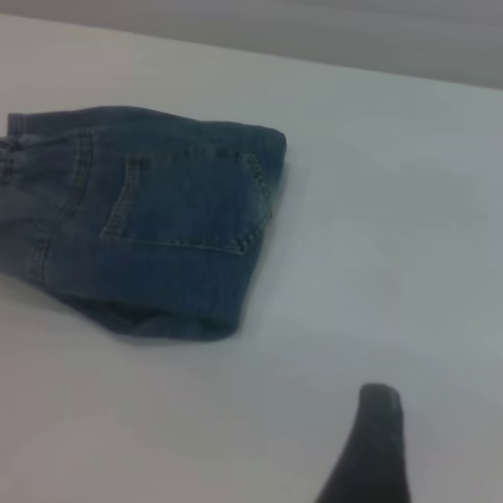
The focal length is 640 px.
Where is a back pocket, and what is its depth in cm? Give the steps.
Location: (202, 196)
Edges: (121, 188), (269, 205)
Size in the image = sqrt((269 - 121)^2 + (205 - 188)^2) = 149 px
Physical size: about 12.3 cm
Depth = focal length * physical size / size in the image = 640 * 12.3 / 149 = 52.8 cm
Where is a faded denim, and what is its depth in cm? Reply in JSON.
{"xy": [135, 210], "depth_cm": 51.1}
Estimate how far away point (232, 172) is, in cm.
55.5
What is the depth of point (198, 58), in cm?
75.9
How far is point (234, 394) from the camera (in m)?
0.462
